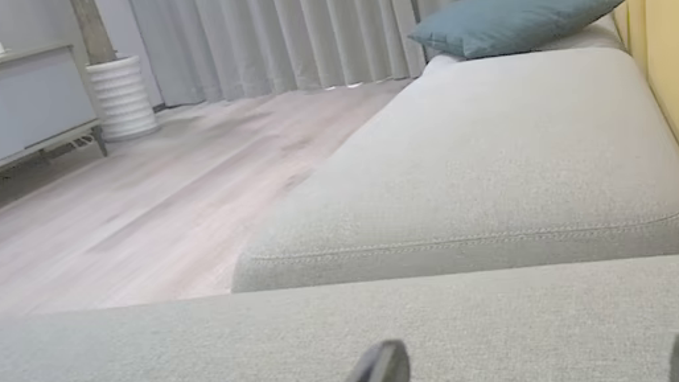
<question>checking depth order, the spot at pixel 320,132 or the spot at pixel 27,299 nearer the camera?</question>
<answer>spot at pixel 27,299</answer>
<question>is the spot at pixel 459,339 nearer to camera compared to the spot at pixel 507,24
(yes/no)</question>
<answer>Yes.</answer>
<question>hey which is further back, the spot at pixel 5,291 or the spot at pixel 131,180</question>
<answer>spot at pixel 131,180</answer>
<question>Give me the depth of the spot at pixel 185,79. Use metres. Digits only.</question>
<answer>4.50</answer>
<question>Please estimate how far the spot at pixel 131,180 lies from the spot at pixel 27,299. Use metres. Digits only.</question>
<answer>1.09</answer>
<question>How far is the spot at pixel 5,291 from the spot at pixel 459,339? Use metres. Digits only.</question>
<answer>1.80</answer>
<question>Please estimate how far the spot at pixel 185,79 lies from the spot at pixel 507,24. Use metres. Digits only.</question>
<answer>3.08</answer>
